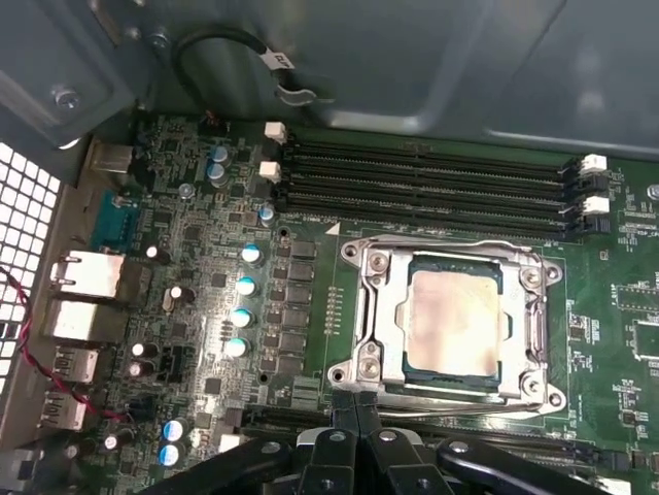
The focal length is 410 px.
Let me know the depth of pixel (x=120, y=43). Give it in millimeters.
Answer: 141 mm.
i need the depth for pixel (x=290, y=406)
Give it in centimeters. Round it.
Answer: 17 cm.
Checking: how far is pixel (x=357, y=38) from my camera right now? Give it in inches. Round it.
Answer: 6 in.
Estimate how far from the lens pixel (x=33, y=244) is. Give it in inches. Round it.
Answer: 6 in.
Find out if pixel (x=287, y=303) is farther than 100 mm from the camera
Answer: Yes.
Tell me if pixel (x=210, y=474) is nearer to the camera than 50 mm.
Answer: No.
